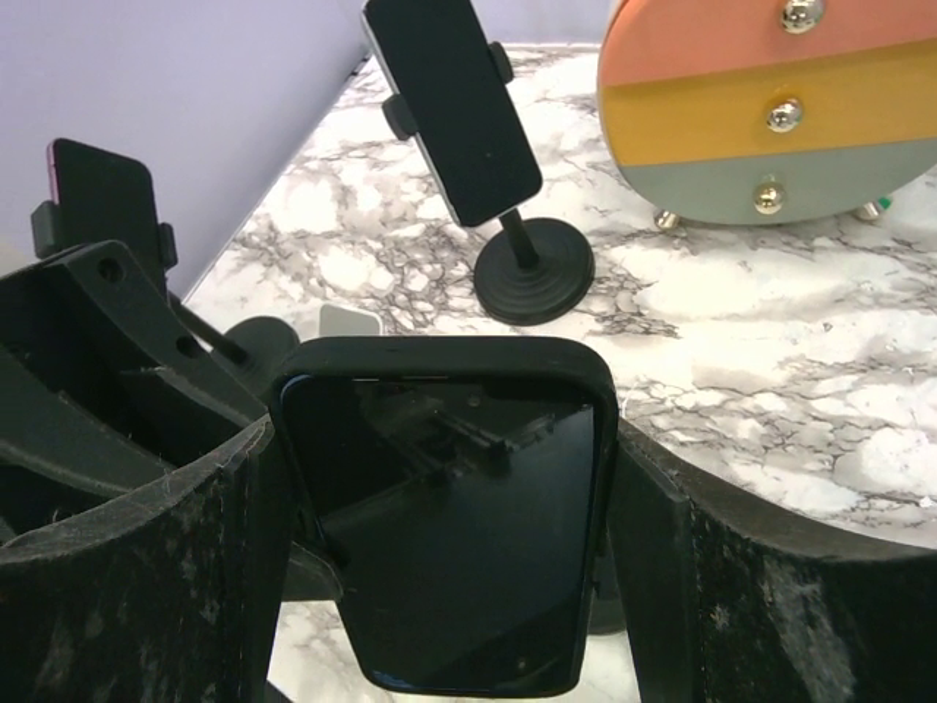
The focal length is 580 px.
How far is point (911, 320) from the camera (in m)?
0.403
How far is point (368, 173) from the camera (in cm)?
68.8
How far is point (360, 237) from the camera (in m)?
0.637
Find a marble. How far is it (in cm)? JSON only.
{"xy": [769, 352], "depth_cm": 42.6}
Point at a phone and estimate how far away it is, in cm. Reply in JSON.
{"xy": [454, 457], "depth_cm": 12.5}
